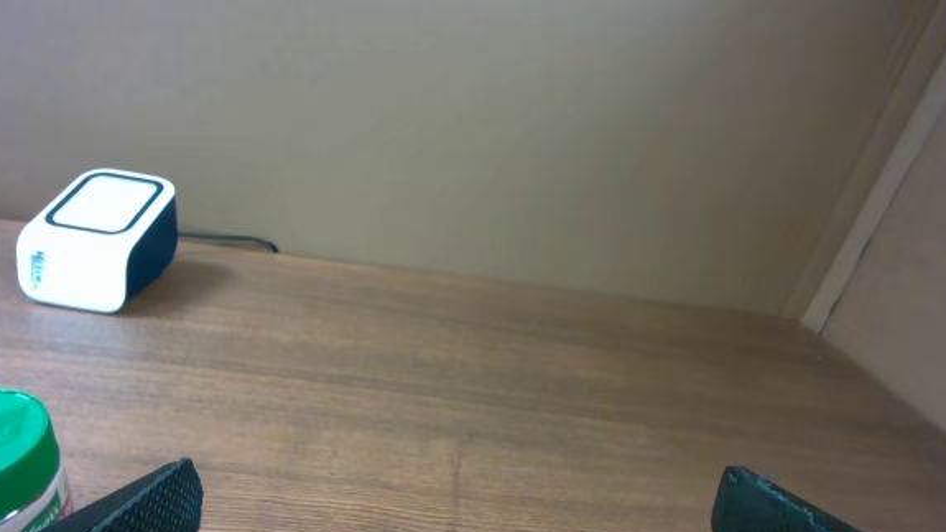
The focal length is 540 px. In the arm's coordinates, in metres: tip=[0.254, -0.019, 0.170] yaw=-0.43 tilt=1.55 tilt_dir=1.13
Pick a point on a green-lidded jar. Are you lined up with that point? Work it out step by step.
Green-lidded jar: pixel (4, 496)
Going straight down, the gripper lands: below the image
Error right in the image ≈ -0.158 m
Error up in the image ≈ 0.078 m
Image right, in the arm's axes = (cos(yaw), sin(yaw)) = (cos(-0.43), sin(-0.43)) = (0.909, -0.417)
Image up, in the arm's axes = (-sin(yaw), cos(yaw)) = (0.417, 0.909)
Move = error right · image right + error up · image up = -0.158 · (0.909, -0.417) + 0.078 · (0.417, 0.909) = (-0.111, 0.137) m
Goal = tip + move = (0.254, -0.019) + (-0.111, 0.137) = (0.143, 0.118) m
Distance to move = √((-0.111)² + 0.137²) = 0.176 m
Lined up (within 0.02 m)? 0.176 ≥ 0.02, so no
